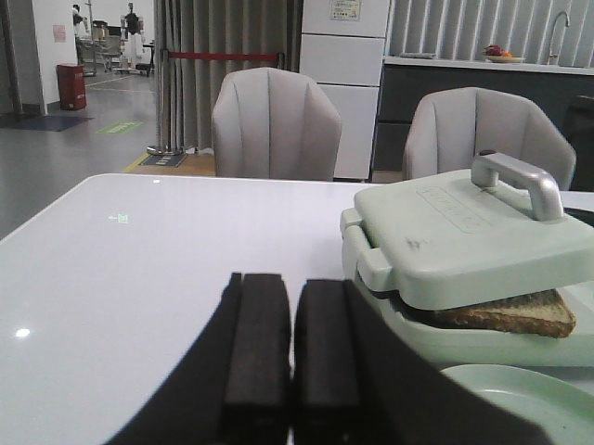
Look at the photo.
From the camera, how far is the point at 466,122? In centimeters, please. 138.8
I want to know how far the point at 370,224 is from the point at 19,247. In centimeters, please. 43.5
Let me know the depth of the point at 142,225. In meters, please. 0.661
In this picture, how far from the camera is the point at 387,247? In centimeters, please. 41.5
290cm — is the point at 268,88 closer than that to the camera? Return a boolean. true
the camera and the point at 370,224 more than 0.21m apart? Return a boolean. true
